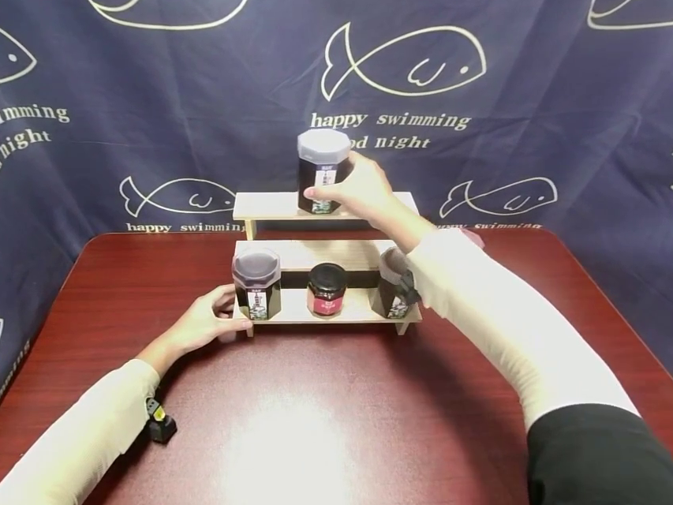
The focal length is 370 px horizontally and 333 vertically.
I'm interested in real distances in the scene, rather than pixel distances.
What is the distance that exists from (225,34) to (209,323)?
43.5 centimetres

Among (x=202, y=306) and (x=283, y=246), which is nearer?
(x=202, y=306)

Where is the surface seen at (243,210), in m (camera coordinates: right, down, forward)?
(-0.147, -0.073, 0.569)

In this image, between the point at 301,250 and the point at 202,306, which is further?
the point at 301,250

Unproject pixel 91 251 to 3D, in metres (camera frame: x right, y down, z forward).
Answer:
(-0.492, -0.001, 0.697)

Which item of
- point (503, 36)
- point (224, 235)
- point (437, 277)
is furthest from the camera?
point (224, 235)

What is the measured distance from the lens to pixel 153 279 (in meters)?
0.691

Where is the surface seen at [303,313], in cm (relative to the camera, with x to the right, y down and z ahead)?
(-5.4, 10.7, 58.8)

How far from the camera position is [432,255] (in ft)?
1.316

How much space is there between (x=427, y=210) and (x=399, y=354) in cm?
33.8

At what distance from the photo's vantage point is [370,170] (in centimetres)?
48.2

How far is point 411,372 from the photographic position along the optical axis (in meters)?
0.597

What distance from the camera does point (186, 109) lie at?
0.529m

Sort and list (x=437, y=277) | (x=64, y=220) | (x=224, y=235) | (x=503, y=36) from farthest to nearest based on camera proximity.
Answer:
(x=224, y=235) → (x=64, y=220) → (x=503, y=36) → (x=437, y=277)

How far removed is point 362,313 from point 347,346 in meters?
0.068

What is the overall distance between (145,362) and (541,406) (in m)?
0.435

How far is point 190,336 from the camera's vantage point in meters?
0.511

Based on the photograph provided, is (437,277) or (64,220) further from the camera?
(64,220)

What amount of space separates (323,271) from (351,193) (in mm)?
136

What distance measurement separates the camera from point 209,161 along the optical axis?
1.998ft

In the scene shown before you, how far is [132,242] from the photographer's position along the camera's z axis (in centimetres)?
73.6

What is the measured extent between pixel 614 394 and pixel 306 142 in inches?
16.00

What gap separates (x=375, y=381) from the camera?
0.579m
